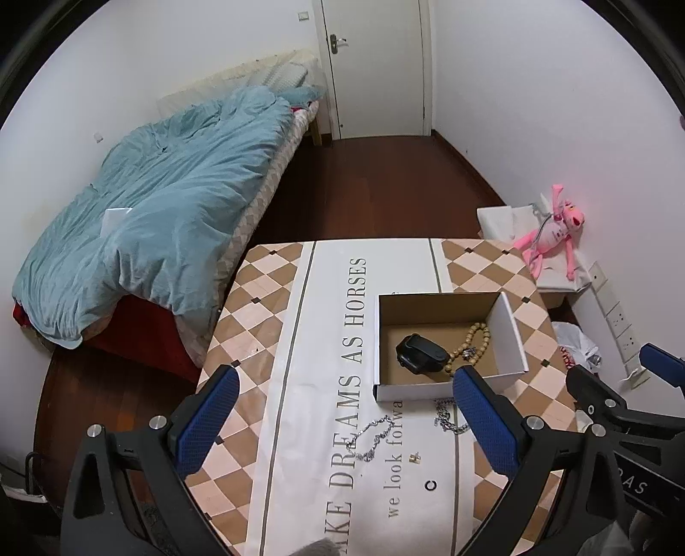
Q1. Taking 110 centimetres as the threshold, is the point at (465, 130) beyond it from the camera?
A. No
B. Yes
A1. B.

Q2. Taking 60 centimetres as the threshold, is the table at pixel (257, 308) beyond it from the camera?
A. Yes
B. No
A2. B.

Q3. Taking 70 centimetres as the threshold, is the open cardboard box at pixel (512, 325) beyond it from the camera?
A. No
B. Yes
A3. A.

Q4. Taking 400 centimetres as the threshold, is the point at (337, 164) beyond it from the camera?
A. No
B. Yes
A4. A.

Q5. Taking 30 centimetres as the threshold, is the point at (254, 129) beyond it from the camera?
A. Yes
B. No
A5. A.

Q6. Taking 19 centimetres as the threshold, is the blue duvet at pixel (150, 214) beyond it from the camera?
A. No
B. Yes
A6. B.

